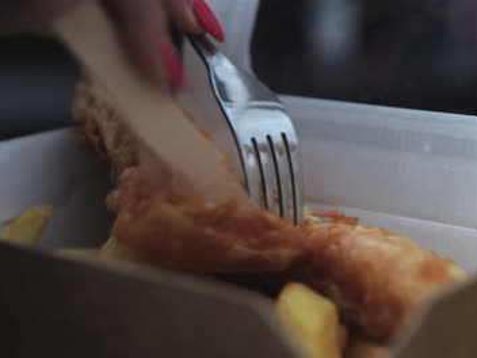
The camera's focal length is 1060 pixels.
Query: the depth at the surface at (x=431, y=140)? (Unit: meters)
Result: 0.532
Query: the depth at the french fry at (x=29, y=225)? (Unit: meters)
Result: 0.496
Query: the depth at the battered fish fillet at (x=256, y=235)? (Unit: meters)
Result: 0.402
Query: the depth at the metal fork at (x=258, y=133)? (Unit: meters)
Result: 0.463
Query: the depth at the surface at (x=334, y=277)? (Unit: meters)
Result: 0.400
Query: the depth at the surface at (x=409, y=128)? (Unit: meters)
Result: 0.541
